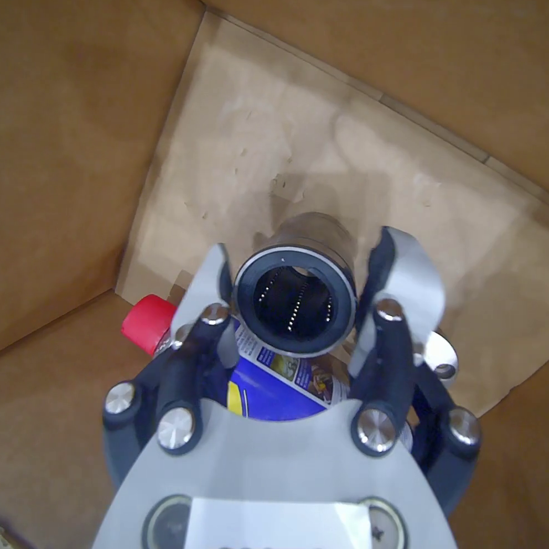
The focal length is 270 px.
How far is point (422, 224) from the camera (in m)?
0.148
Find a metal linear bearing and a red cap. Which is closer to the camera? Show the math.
Metal linear bearing: at (293, 309), depth ≈ 11.5 cm
Red cap: at (147, 317), depth ≈ 16.2 cm
Depths: 11.5 < 16.2
Closer: metal linear bearing
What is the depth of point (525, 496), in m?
0.119
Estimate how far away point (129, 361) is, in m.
0.177
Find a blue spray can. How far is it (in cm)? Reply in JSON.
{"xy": [275, 389], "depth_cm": 14.2}
